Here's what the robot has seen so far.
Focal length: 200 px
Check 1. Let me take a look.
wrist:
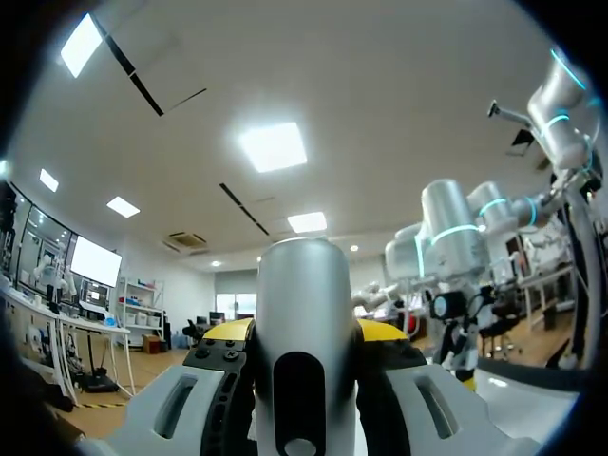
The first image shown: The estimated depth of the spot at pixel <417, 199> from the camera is 10.1ft.
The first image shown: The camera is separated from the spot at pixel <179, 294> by 14.3ft.
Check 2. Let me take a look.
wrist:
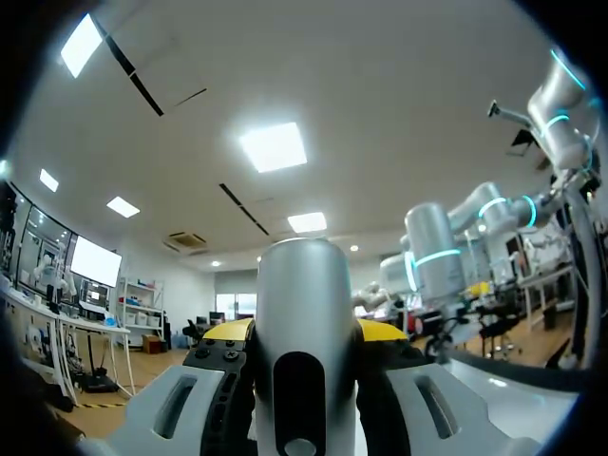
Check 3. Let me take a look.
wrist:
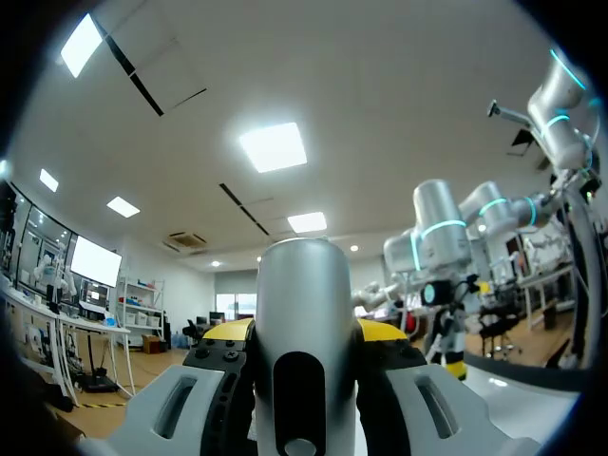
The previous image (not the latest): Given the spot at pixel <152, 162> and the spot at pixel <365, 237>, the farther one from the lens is the spot at pixel <365, 237>.
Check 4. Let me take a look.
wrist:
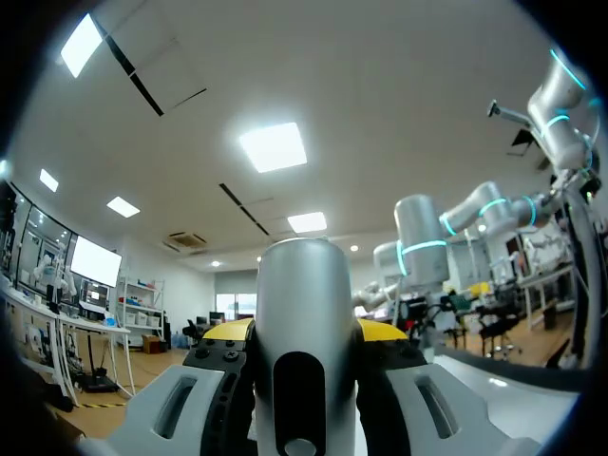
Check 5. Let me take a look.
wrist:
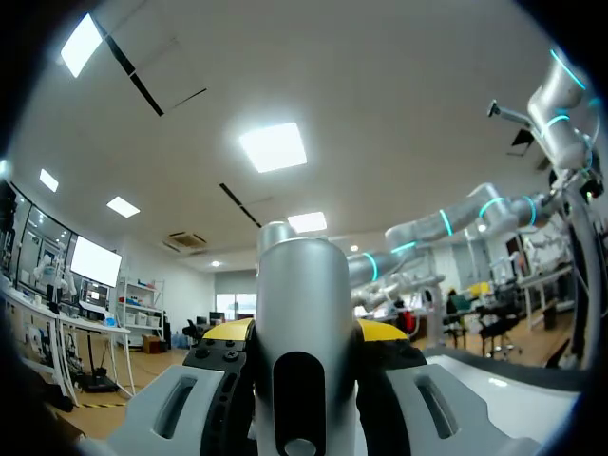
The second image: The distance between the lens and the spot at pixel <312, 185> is 8.7ft.
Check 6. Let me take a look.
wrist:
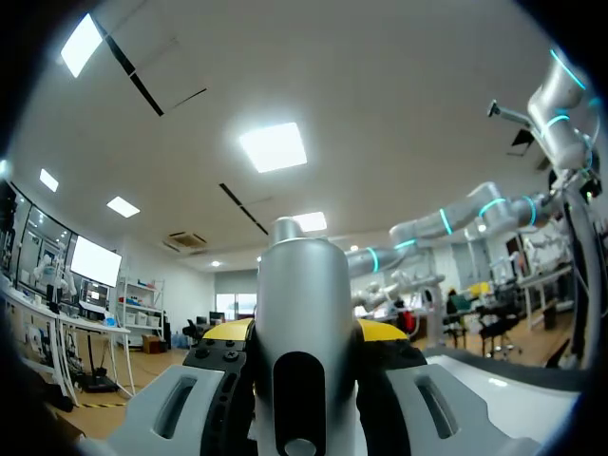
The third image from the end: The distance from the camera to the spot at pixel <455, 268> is 14.3ft.
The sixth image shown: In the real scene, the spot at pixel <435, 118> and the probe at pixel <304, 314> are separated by 7.9ft, point to point.
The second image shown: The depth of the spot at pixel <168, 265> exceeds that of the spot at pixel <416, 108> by 9.0ft.
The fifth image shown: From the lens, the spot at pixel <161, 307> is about 11.9ft away.
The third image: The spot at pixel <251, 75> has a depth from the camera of 3.9ft.
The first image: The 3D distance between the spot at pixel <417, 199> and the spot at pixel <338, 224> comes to 5.0ft.
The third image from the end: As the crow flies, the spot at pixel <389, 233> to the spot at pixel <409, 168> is 6.8ft.
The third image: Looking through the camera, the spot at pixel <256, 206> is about 9.9ft away.
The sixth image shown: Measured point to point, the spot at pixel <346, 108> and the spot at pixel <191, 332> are 16.4ft apart.
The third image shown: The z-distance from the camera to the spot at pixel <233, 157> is 6.7ft.
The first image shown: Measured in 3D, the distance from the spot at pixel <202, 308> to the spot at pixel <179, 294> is 3.0ft.
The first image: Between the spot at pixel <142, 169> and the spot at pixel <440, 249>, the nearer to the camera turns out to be the spot at pixel <440, 249>.
